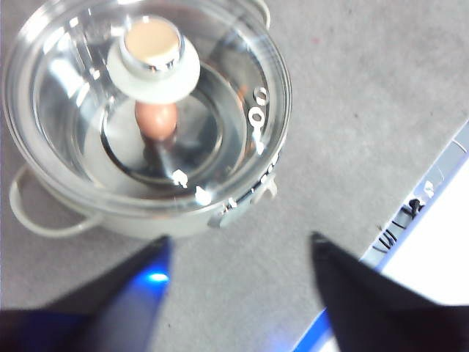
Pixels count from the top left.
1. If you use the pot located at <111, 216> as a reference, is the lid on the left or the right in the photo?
right
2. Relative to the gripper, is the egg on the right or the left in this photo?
left
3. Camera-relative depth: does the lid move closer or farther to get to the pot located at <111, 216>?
closer
